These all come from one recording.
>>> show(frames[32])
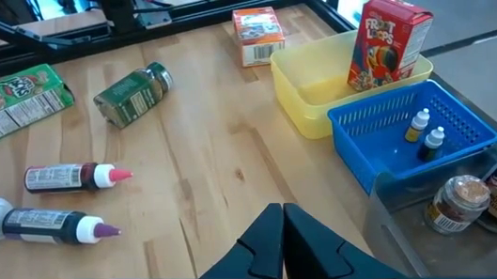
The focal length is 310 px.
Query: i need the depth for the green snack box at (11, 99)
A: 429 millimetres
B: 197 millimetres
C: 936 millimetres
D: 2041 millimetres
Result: A: 429 millimetres
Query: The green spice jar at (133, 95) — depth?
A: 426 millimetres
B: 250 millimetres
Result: A: 426 millimetres
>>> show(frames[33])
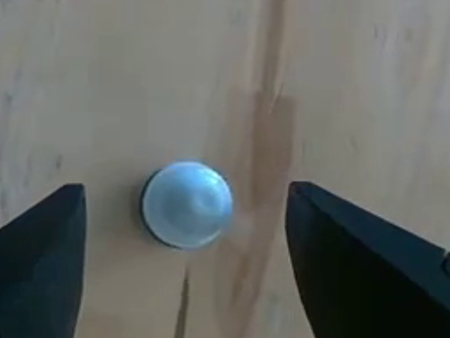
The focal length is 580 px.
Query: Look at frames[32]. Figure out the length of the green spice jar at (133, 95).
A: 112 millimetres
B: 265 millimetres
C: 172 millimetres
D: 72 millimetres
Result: A: 112 millimetres
